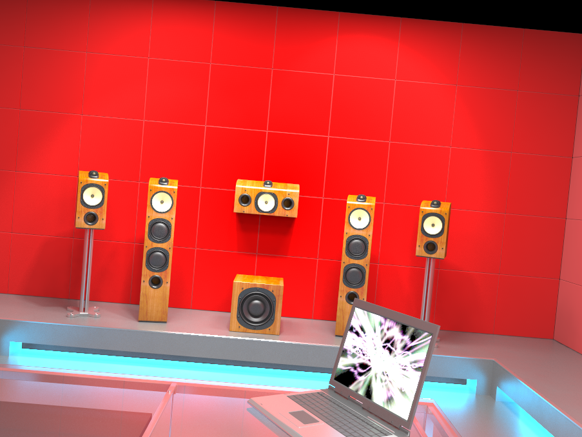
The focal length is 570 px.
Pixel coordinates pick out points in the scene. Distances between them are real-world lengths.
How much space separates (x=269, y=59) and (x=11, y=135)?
85.4 inches

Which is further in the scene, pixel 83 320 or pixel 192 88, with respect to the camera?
pixel 192 88

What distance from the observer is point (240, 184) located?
442 cm

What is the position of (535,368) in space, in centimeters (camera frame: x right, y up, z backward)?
(162, -99, -382)

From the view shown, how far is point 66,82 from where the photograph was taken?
4567 mm

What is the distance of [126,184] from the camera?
4.62 metres

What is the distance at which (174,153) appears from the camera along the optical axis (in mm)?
4613

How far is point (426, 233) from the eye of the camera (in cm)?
415

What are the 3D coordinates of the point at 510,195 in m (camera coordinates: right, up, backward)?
(1.79, 0.19, -4.69)

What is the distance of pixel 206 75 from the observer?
15.1ft

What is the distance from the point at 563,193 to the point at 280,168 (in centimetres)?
233

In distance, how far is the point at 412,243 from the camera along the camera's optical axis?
4.69 metres

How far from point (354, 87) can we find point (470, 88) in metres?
0.94

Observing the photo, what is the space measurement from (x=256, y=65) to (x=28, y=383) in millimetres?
3504

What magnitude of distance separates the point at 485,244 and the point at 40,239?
3633 mm

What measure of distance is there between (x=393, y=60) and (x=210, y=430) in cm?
385

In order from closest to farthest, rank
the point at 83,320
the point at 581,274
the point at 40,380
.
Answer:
the point at 40,380
the point at 83,320
the point at 581,274

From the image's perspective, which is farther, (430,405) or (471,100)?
(471,100)

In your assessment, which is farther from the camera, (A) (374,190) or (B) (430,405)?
(A) (374,190)

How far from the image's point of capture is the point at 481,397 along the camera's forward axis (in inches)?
153

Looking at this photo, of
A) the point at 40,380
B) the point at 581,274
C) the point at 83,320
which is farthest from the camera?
the point at 581,274

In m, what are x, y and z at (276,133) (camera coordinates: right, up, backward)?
(-0.12, 0.69, -4.62)

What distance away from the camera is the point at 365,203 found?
4144mm
